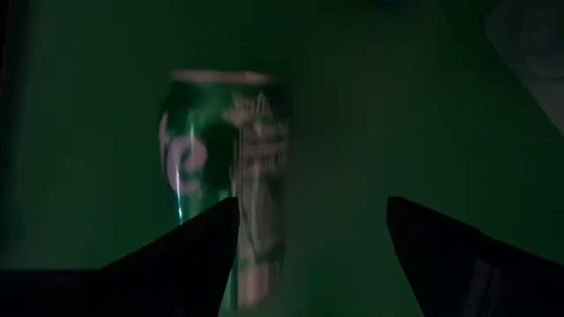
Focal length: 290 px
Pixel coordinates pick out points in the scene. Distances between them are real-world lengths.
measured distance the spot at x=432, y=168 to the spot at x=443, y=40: 8.1 centimeters
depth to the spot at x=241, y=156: 15.5 centimeters
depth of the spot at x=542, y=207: 20.7 centimeters
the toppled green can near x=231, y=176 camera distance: 15.6 centimeters
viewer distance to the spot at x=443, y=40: 16.9 centimeters
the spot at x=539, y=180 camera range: 20.1 centimeters
